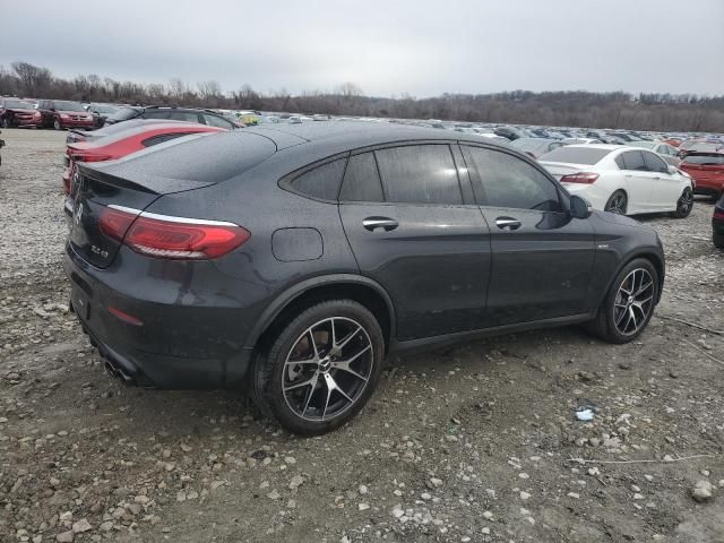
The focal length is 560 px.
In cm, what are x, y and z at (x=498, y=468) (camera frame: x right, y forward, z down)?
(72, 296, 104)

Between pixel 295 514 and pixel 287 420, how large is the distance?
54cm

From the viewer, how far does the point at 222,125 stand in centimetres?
1244

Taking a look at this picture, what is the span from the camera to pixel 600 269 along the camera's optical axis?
4.32 metres

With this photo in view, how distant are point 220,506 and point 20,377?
1.84 meters

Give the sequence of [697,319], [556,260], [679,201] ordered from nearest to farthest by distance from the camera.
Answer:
1. [556,260]
2. [697,319]
3. [679,201]

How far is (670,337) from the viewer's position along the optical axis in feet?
16.1

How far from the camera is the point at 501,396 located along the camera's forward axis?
3.71 m

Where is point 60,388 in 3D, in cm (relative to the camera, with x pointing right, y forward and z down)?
(-186, 347, 72)

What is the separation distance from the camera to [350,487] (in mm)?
2770

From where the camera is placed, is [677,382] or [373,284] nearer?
[373,284]

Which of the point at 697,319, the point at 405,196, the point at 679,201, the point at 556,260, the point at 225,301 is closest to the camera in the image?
the point at 225,301

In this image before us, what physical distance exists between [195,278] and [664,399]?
10.4 ft

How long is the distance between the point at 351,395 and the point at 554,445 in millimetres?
1196

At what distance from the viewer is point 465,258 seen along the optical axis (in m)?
3.47

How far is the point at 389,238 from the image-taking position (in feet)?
10.3

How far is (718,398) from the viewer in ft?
12.6

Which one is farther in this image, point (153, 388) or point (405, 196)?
point (405, 196)

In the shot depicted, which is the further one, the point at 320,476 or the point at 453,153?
the point at 453,153

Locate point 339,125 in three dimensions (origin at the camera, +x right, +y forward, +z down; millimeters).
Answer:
(-143, 3641, -951)

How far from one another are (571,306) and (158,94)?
2851 inches

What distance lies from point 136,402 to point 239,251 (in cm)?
137

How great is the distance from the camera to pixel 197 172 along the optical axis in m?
2.93
